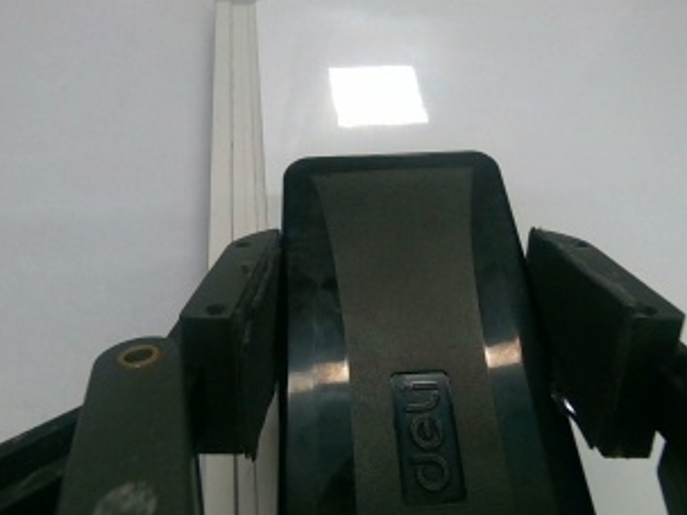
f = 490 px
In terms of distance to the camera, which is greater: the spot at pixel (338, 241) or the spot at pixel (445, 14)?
The spot at pixel (445, 14).

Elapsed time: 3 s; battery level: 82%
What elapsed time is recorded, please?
The recorded elapsed time is 3 s.

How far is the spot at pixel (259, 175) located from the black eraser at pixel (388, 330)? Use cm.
About 9.1 centimetres.

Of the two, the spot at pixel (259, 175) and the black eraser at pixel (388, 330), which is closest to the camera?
It's the black eraser at pixel (388, 330).

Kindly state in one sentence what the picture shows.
The picture shows a black object marked "deli", resembling a board eraser, between the dark fingers of a gripper against a whitish surface.

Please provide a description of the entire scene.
A black, rounded rectangular object bearing the raised word "deli" is positioned between two dark gripper fingers. Behind it is a plain, whitish surface with a bright patch of reflected light near the top. A pale, grooved strip runs vertically to the left of the object.

